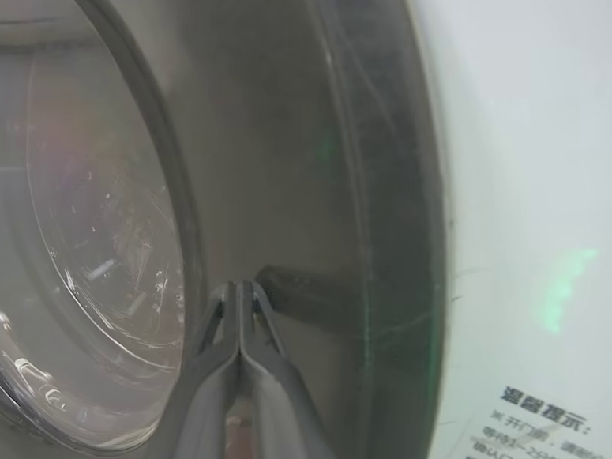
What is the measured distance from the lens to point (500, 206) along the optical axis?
107 millimetres

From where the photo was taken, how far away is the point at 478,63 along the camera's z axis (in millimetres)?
99

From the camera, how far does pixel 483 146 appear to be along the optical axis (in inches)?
4.10

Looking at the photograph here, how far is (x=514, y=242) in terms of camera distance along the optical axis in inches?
4.29

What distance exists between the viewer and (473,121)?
104 millimetres

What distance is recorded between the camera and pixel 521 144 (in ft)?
0.330

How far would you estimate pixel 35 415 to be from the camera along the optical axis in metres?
0.265

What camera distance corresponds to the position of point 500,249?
0.364 ft

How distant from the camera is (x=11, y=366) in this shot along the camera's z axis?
0.901 feet
